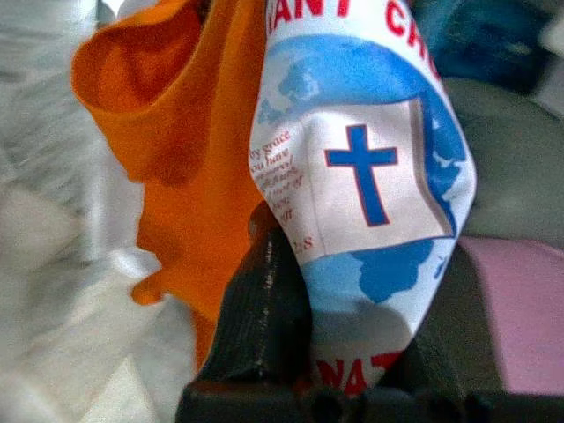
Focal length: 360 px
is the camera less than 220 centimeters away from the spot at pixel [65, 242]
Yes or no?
Yes.
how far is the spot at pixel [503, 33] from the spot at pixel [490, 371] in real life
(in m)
Roughly 0.773 meters.
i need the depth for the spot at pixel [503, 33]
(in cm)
Roughly 85.0 centimeters.
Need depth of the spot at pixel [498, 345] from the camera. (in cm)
Roughly 48.8 centimeters.
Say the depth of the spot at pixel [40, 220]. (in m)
Roughly 0.897 meters.
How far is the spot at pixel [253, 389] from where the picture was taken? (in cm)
Roughly 8.6 centimeters.
